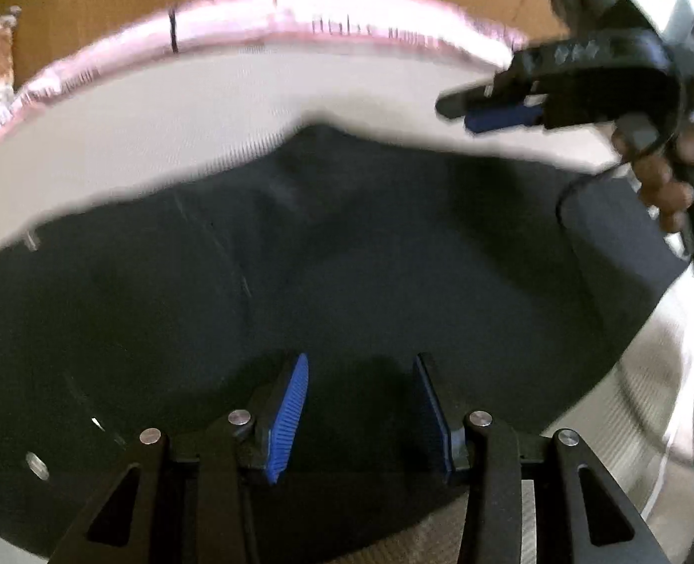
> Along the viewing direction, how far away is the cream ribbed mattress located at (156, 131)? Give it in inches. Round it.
8 in
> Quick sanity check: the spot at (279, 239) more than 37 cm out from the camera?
no
